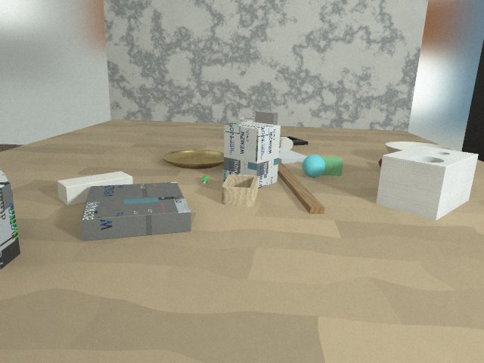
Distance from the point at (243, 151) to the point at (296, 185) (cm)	10
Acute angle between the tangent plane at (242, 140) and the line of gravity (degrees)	0
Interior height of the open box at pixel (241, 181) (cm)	2
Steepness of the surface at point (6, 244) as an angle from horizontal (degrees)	90
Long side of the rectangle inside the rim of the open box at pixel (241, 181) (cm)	6
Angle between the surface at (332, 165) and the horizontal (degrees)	90
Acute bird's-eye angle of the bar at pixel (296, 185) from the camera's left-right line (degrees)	83
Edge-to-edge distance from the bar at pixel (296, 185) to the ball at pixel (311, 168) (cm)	2
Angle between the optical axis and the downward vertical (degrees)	74
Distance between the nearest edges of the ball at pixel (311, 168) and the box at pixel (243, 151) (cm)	6
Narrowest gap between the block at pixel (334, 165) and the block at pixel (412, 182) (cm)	11
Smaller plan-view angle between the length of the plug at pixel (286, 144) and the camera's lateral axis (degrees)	82
